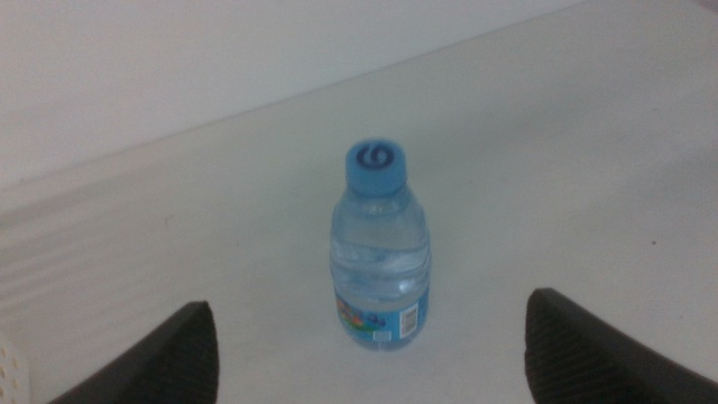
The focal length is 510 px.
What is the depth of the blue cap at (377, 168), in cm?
28.5
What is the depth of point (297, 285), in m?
0.428
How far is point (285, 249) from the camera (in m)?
0.459
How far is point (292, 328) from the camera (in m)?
0.398
